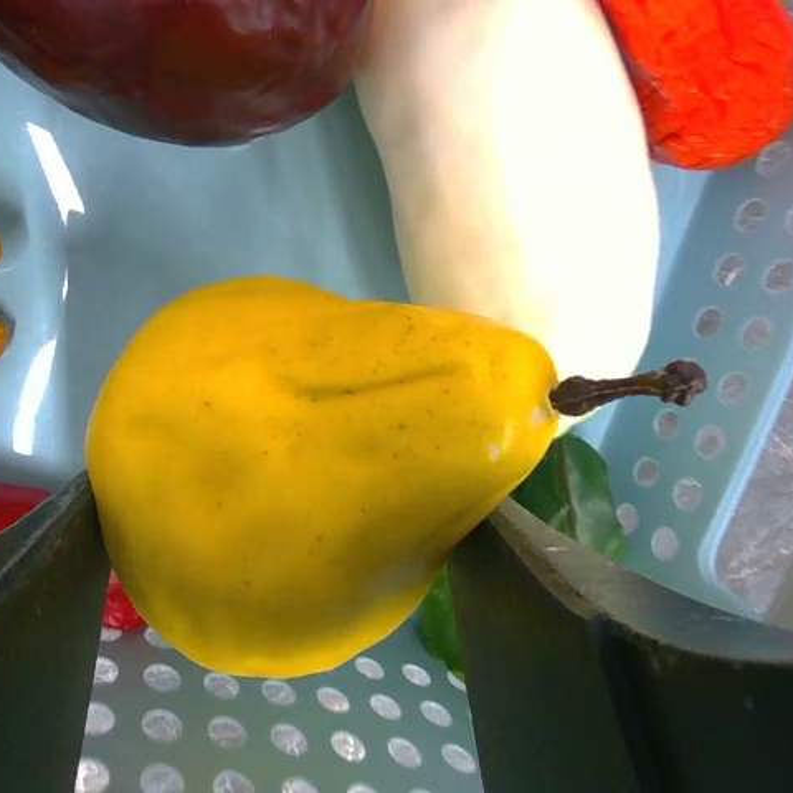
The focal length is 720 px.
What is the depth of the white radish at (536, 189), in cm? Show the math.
Physical size ≈ 5.5 cm
Endpoints: (389, 189), (655, 189)
Size in pixels = 655 − 389 = 266 px
Depth = focal length × physical size ÷ size in pixels = 720 × 5.5 ÷ 266 = 14.9 cm
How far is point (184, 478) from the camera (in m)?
0.114
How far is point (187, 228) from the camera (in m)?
0.180
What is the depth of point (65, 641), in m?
0.105
